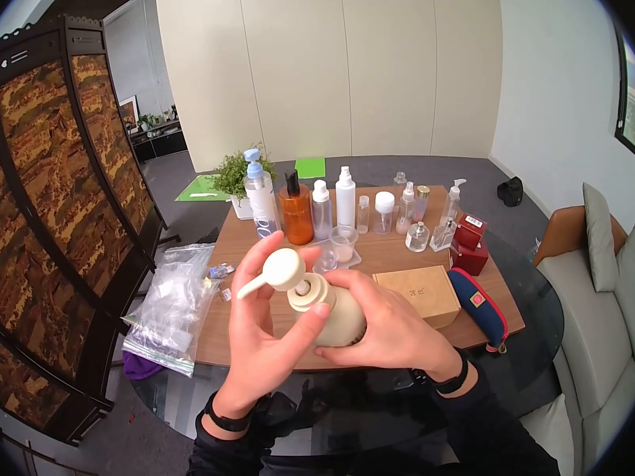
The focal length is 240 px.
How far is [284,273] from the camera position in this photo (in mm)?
162

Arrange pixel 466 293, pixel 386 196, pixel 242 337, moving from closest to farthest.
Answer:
pixel 242 337 < pixel 466 293 < pixel 386 196

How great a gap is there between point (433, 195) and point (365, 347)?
68.2 cm

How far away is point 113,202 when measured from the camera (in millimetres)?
1005

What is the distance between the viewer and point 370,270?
524 millimetres

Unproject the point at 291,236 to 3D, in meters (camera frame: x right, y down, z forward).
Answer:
(-0.065, -0.004, 0.609)

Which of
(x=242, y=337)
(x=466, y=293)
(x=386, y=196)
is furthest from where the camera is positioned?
(x=386, y=196)

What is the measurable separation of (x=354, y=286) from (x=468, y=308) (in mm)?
340

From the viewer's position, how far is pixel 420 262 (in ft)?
1.742

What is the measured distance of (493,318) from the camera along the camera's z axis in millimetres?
364

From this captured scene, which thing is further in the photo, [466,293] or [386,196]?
[386,196]

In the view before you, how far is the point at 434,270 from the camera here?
17.59 inches

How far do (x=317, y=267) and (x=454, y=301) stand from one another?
30.6cm

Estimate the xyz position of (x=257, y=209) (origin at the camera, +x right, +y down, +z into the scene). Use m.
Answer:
(-0.140, -0.067, 0.553)

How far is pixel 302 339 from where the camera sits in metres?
0.163

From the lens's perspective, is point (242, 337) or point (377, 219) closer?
point (242, 337)

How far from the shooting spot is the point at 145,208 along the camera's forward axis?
138.5cm

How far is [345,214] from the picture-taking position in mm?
579

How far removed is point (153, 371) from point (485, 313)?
26.58 inches

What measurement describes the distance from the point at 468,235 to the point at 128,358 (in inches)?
29.99

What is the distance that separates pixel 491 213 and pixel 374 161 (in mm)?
1206

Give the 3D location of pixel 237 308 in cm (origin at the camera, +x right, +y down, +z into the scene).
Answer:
(-6.0, 5.4, 17.2)
